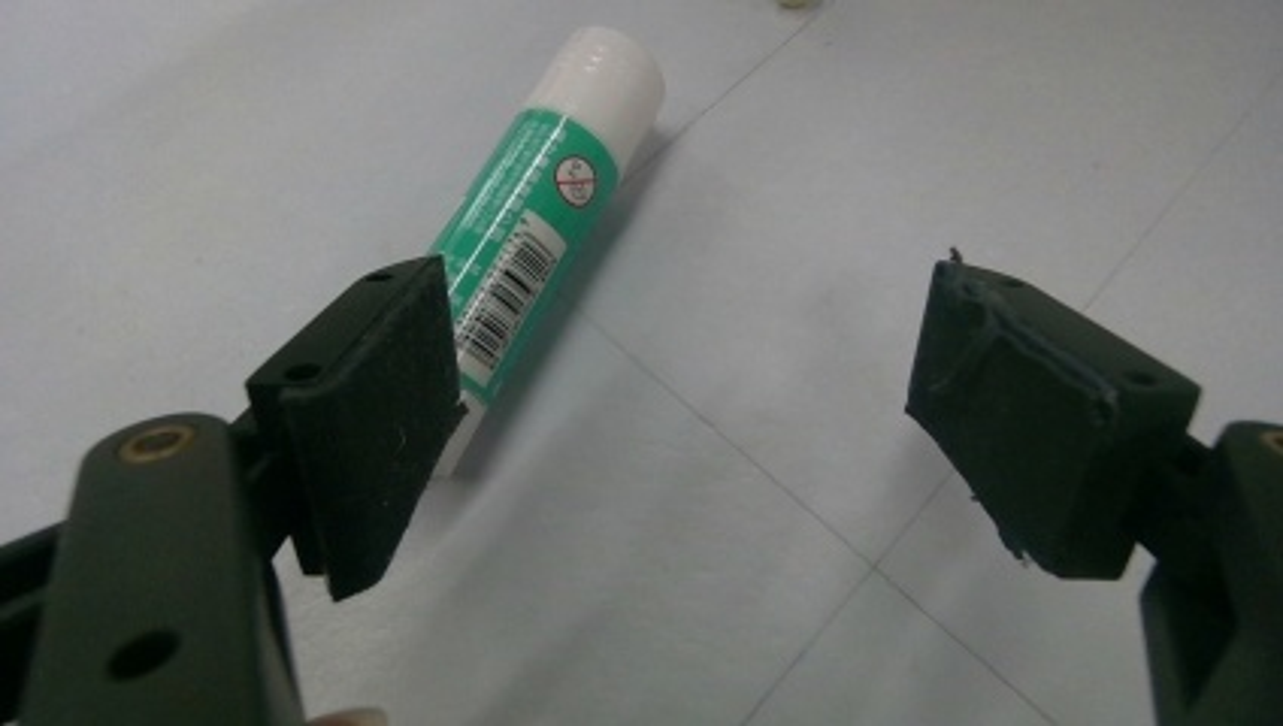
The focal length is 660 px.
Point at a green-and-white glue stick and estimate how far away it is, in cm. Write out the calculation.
Location: (509, 240)
Endpoints: (457, 214), (565, 275)
Size in pixels = sqrt((565 - 457)^2 + (275 - 214)^2) = 124 px
Real size ≈ 2.3 cm
Distance = focal length * real size / size in pixels = 660 * 2.3 / 124 = 12.2 cm
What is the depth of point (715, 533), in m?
0.118
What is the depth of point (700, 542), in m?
0.118
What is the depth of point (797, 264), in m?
0.139
